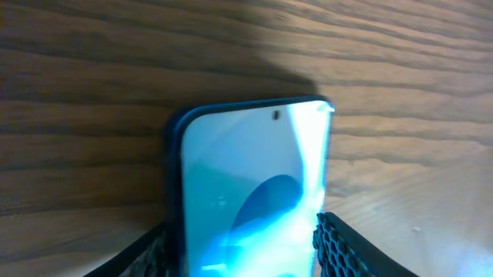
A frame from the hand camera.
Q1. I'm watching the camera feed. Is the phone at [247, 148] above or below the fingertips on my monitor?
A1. In the photo, the phone at [247, 148] is above the fingertips.

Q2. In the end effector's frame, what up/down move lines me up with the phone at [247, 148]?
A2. The gripper should go 30 mm up.

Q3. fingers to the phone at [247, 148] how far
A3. The gap is 31 mm.

